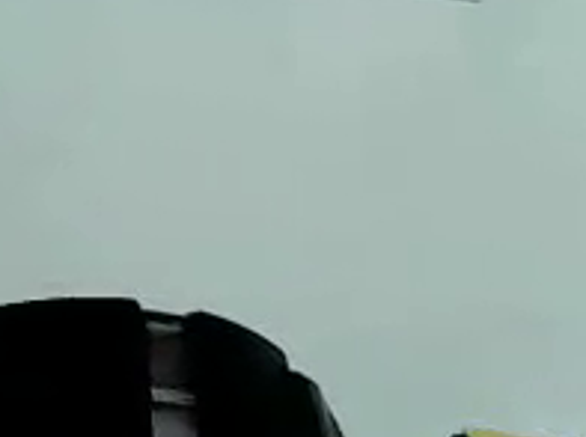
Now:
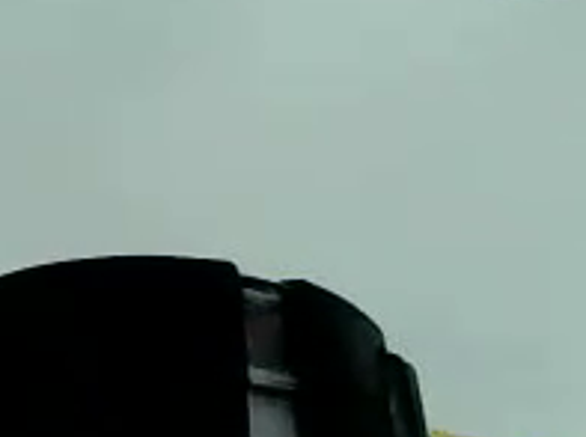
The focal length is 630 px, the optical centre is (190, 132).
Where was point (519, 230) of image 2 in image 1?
[460, 236]
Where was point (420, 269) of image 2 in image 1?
[364, 285]
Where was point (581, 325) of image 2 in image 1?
[532, 320]
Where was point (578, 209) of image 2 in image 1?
[519, 209]
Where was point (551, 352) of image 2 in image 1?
[504, 350]
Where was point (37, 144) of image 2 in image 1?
out of view
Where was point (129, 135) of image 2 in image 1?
[68, 184]
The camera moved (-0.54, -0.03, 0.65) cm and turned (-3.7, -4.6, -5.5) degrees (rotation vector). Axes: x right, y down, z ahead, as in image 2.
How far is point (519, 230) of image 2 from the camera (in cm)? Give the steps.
In image 1: (460, 236)
Lens distortion: too large to triangulate
Estimated depth: about 20.8 cm
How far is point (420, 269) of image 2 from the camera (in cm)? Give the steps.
In image 1: (364, 285)
Lens distortion: too large to triangulate
Estimated depth: about 19.0 cm
